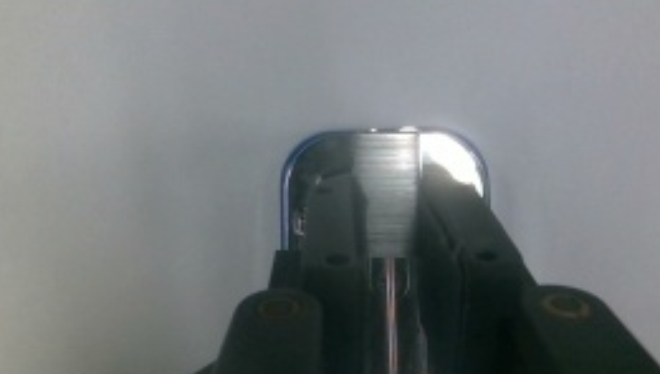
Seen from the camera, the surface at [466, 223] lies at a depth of 8.8 cm.
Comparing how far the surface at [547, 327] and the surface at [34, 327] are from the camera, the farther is the surface at [34, 327].
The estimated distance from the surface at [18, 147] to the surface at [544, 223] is 15.9 cm.
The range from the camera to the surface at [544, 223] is 15.4 cm.
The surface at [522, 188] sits 15.5 cm from the camera.
